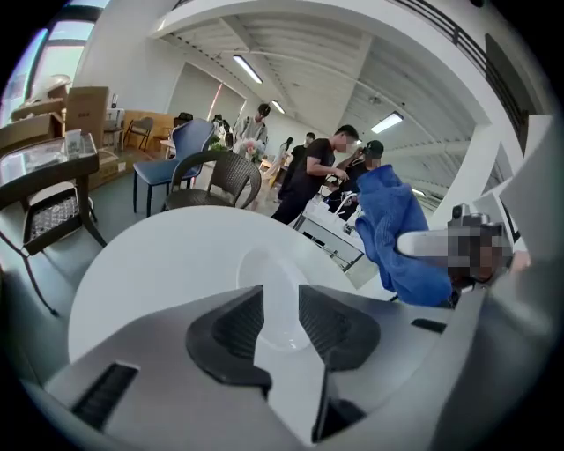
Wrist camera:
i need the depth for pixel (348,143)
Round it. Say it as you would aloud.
One hundred six centimetres.
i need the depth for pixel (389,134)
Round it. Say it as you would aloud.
Two hundred thirty-nine centimetres.
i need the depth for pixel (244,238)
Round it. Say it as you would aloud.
Twenty-eight centimetres.
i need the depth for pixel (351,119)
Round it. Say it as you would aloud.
Two hundred ninety-eight centimetres.
